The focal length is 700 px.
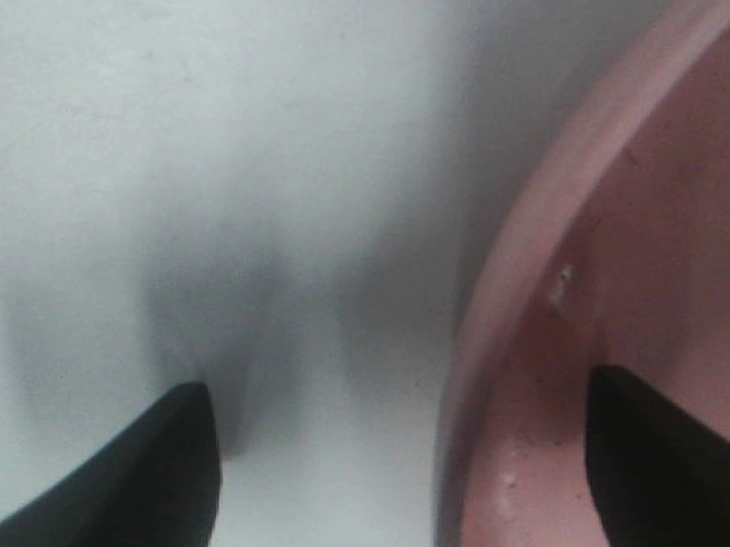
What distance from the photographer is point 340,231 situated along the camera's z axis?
114 millimetres

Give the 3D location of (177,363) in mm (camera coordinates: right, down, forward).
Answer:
(-32, 15, 122)

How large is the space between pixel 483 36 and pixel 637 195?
36 millimetres

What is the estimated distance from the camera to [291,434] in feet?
0.41

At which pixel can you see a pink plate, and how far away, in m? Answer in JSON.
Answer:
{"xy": [509, 266], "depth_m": 0.117}

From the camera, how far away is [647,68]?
0.353 feet

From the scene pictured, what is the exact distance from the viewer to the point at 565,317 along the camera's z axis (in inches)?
4.70

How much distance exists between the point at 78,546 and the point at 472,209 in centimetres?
7.2

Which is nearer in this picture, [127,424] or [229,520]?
[127,424]

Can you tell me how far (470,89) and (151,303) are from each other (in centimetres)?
6.2

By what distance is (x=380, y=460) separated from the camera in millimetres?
128

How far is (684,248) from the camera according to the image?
117 millimetres

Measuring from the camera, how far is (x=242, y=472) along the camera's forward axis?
12.8 centimetres

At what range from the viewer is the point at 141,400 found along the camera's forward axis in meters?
0.10

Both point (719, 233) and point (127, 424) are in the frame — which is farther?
point (719, 233)

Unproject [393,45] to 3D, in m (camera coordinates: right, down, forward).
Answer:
(0.004, -0.034, 0.104)

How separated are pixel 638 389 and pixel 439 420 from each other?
1.35 inches
